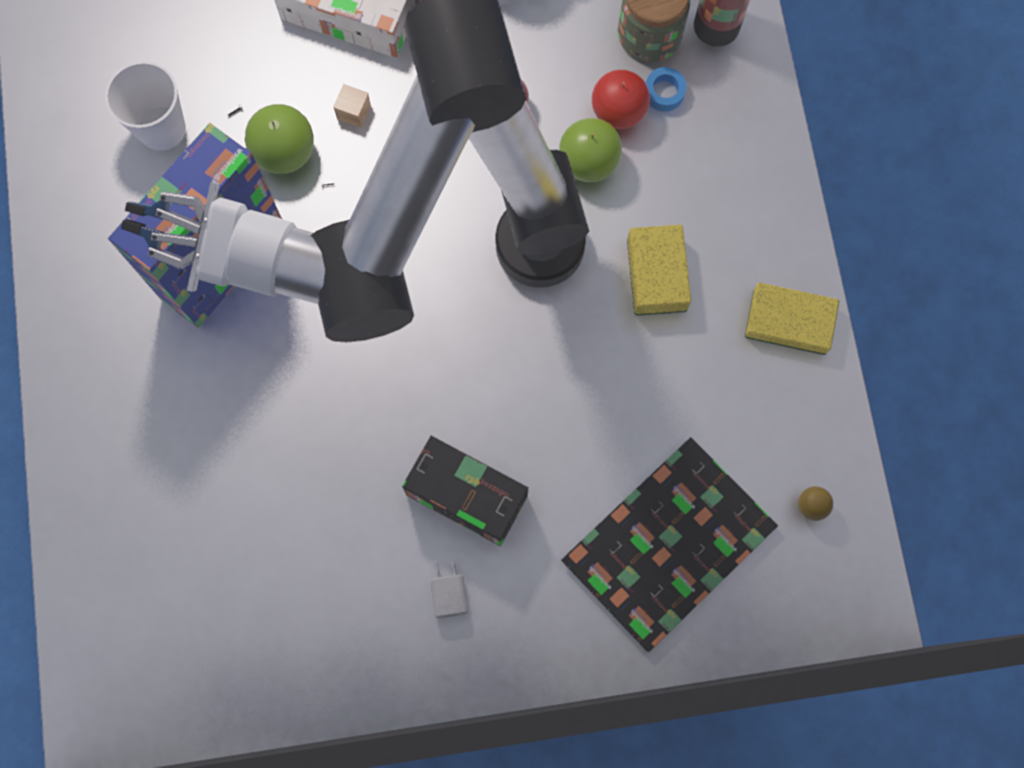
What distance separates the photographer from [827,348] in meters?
1.53

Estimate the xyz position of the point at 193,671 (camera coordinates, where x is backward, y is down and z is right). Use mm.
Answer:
(-1462, 324, -359)

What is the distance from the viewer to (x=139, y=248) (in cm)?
135.0

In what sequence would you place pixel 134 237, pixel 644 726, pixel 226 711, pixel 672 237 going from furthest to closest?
1. pixel 644 726
2. pixel 672 237
3. pixel 226 711
4. pixel 134 237

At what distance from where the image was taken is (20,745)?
2.35 m

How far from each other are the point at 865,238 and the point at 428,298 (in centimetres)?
131.5

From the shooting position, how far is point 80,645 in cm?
146.8

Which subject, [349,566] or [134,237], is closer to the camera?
[134,237]

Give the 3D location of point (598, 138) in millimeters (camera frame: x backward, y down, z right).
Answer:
(-1540, -291, 103)

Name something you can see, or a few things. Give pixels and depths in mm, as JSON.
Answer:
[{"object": "cup", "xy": [146, 104], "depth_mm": 1606}]

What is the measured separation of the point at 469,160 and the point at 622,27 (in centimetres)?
25.0

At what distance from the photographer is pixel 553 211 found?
139.5cm

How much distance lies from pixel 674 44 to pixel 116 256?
734 millimetres

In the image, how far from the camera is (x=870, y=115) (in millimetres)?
2652

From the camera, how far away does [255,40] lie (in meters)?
1.65

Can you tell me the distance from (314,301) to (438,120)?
21.6 cm

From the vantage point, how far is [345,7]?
1585mm
